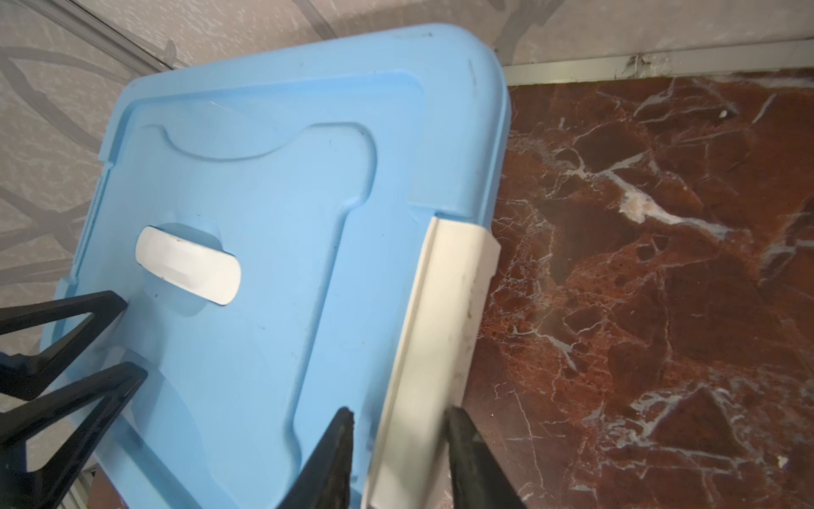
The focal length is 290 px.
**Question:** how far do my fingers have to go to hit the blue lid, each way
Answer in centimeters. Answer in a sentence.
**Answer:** Using the gripper's own axes, the move from the fingertips to the blue lid is 4.7 cm to the left, 6.5 cm up and 8.4 cm forward.

